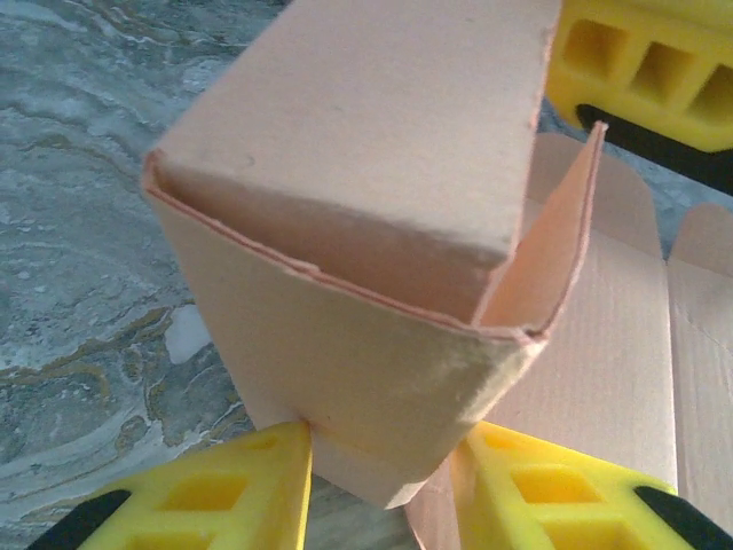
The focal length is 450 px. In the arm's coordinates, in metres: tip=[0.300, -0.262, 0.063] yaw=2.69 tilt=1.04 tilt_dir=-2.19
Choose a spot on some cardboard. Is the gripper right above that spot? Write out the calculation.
Cardboard: at (337, 189)
Going straight down, the gripper lands at: (378, 444)
Offset right in the image ~ -0.021 m
Offset up in the image ~ 0.011 m
Image right, in the arm's axes = (cos(yaw), sin(yaw)) = (cos(2.69), sin(2.69)) = (-0.900, 0.436)
Image up, in the arm's axes = (-sin(yaw), cos(yaw)) = (-0.436, -0.900)
Move = offset right * image right + offset up * image up = -0.021 * (-0.900, 0.436) + 0.011 * (-0.436, -0.900) = (0.014, -0.019) m
Target = tip + move = (0.300, -0.262) + (0.014, -0.019) = (0.314, -0.281) m
Distance to move = sqrt(0.014**2 + (-0.019)**2) = 0.024 m
Lined up (within 0.02 m)? 0.024 >= 0.02, so no
